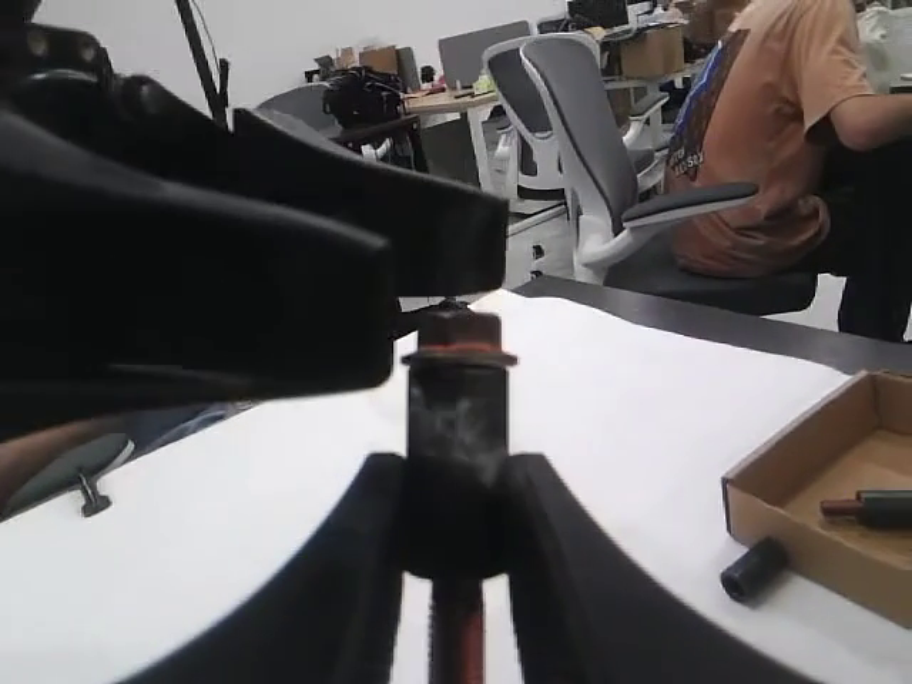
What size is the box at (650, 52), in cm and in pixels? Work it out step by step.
Physical size: about 28.6 cm
Endpoints: (619, 56), (683, 49)
Size in pixels = sqrt((683 - 619)^2 + (56 - 49)^2) = 64 px
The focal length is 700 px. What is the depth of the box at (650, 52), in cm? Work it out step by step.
Distance from the camera = focal length * physical size / size in pixels = 700 * 28.6 / 64 = 312.8 cm
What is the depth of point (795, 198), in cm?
145.0
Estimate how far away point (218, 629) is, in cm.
6.9
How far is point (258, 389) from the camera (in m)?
0.102
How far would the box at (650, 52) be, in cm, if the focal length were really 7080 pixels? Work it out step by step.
Distance from the camera = focal length * physical size / size in pixels = 7080 * 28.6 / 64 = 3163.9 cm
